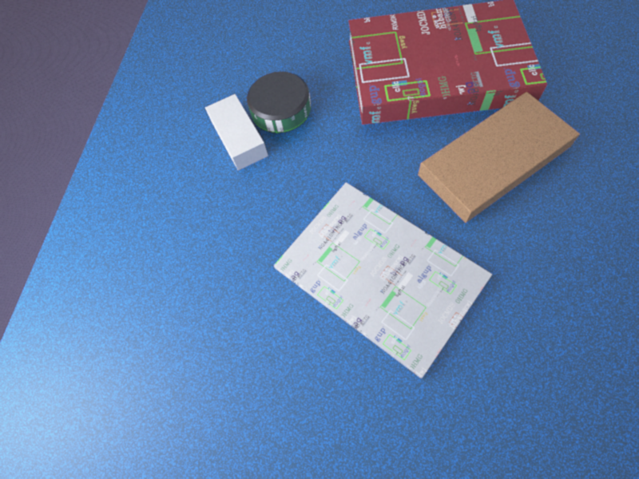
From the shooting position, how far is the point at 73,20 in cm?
171.5

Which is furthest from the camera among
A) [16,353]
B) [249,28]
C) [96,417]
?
[249,28]

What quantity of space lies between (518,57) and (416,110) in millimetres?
152

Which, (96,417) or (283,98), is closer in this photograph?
(96,417)

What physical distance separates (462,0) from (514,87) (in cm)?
21.8

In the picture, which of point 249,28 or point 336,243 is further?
point 249,28

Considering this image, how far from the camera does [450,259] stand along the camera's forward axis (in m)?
0.49

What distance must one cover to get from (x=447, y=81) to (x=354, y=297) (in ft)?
1.02

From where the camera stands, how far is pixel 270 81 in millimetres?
590

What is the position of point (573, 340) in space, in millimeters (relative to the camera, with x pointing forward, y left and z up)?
(454, -267, -106)

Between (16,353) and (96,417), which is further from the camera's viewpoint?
(16,353)

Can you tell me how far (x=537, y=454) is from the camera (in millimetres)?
414

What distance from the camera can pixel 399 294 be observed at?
0.48m

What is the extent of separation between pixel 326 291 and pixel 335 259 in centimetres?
4.0

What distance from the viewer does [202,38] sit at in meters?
0.69

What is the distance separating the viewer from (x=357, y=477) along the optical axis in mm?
419

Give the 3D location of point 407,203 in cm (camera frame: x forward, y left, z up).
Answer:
(53.6, -10.9, 4.5)

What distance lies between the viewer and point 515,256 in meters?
0.50

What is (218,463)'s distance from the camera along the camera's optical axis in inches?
17.06

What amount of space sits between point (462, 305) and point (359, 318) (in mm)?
112

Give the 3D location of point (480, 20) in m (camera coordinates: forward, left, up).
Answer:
(0.605, -0.225, 0.307)

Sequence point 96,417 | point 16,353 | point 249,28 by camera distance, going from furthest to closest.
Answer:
1. point 249,28
2. point 16,353
3. point 96,417

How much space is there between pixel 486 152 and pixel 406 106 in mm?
119
